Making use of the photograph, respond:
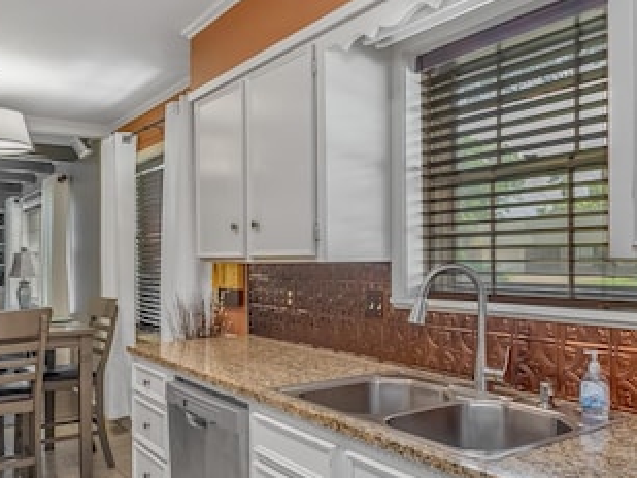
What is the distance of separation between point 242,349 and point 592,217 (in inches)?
63.4

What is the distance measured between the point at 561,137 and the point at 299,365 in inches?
47.0

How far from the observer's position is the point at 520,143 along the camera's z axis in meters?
2.02

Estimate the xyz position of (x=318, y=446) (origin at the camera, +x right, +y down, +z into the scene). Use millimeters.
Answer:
(1, 536, 1621)

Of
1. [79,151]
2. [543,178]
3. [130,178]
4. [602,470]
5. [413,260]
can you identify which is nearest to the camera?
[602,470]

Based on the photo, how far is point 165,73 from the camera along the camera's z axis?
4467 millimetres

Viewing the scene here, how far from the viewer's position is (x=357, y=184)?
2.33 meters

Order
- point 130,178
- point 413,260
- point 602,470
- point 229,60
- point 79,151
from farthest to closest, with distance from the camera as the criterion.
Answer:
1. point 79,151
2. point 130,178
3. point 229,60
4. point 413,260
5. point 602,470

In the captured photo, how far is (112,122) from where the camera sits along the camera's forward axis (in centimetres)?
593

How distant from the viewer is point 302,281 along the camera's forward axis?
294cm

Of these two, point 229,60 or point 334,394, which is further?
point 229,60

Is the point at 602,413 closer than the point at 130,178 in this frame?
Yes

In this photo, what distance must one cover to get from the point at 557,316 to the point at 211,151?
1.79 metres

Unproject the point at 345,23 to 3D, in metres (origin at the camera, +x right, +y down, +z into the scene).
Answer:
(0.09, -0.74, 2.25)

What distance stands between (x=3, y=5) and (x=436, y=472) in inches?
125

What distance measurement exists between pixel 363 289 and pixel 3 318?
1858mm

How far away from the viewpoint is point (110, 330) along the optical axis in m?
4.03

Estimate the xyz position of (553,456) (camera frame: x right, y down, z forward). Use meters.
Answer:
(0.47, 0.43, 1.24)

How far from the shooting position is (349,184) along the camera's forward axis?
91.0 inches

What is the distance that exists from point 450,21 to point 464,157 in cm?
45

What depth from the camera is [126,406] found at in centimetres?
514

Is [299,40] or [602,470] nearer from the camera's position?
[602,470]

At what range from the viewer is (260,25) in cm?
292
